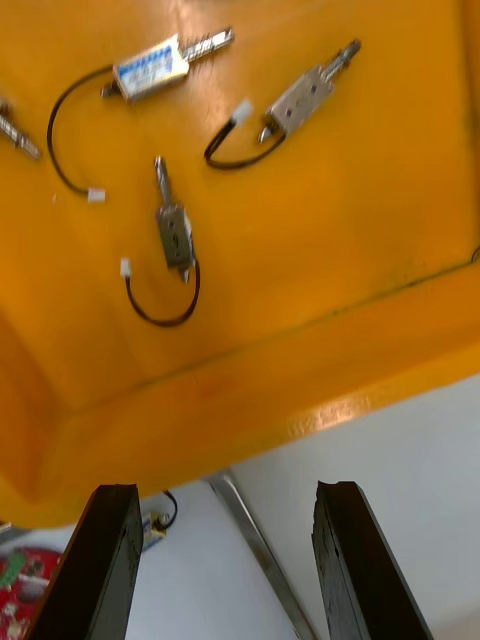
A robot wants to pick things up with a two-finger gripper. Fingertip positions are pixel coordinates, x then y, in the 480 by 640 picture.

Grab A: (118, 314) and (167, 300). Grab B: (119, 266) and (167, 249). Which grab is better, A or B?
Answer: A

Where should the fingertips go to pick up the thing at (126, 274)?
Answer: [[109, 296], [157, 280]]

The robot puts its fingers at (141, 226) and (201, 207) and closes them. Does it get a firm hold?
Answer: Yes

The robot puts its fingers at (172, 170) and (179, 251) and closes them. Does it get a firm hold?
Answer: No

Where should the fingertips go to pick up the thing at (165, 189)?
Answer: [[136, 227], [210, 213]]

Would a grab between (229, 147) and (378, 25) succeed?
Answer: Yes

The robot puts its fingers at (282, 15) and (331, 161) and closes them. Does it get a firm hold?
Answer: Yes

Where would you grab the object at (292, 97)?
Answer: [[273, 64], [324, 128]]

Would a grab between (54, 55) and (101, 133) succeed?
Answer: No

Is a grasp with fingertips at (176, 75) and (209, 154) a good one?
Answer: No

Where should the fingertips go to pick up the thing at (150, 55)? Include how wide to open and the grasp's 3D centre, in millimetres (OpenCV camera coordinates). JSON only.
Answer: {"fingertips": [[133, 30], [170, 116]], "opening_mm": 36, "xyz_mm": [-35, -105, 174]}

